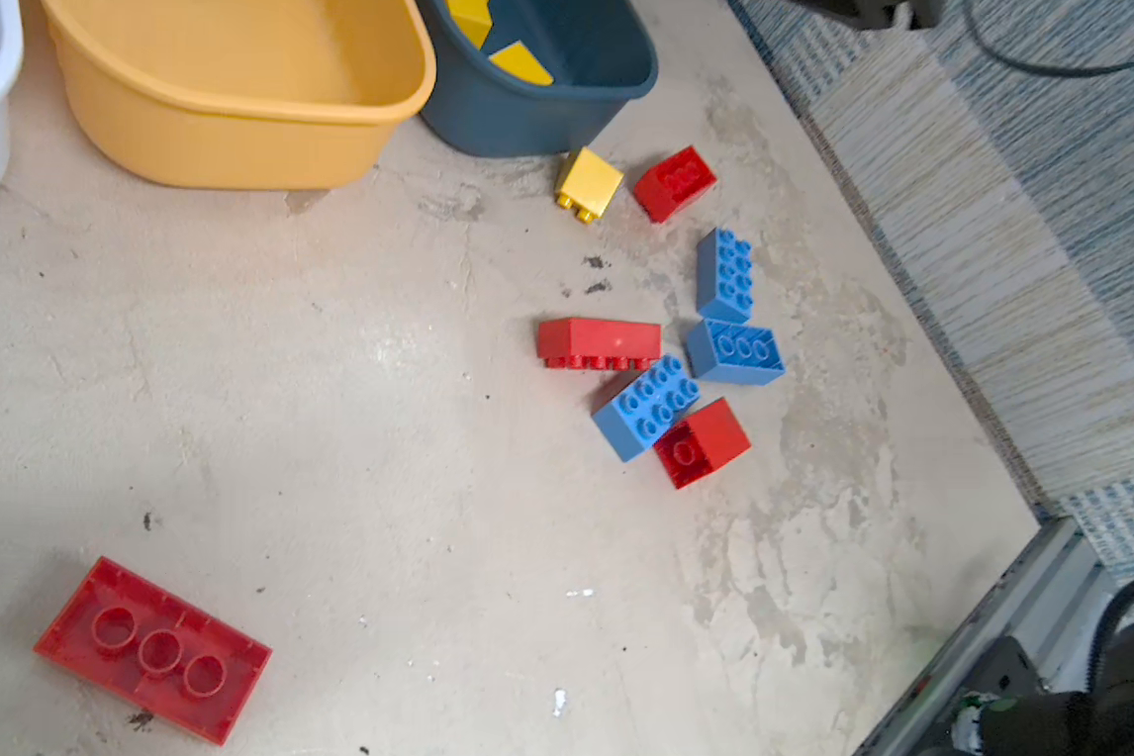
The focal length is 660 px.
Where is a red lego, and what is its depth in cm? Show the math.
Location: (131, 637)
Edges: (67, 603), (246, 702)
Span in pixels = sqrt((246 - 67)**2 + (702 - 603)**2) = 205 px
Physical span ~ 6.4 cm
Distance = focal length * physical span / span in pixels = 660 * 6.4 / 205 = 20.6 cm
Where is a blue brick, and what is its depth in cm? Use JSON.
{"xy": [658, 394], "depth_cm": 37.9}
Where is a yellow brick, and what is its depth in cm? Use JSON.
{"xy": [592, 180], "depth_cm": 41.9}
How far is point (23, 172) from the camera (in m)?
0.277
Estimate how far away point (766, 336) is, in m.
0.449
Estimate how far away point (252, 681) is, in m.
0.227
